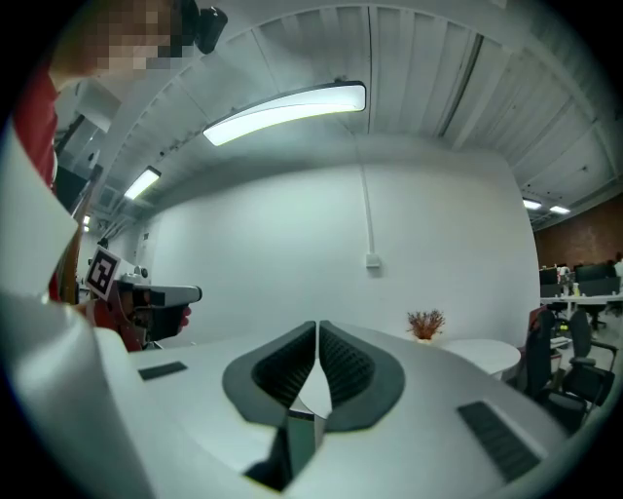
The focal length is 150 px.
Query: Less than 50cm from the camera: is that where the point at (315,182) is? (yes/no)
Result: No.
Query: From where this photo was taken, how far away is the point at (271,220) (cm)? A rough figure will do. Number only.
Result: 125
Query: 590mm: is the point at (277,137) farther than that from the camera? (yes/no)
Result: Yes.
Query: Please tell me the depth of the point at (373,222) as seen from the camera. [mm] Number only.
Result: 1061
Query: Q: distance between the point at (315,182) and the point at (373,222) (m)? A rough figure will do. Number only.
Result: 0.61
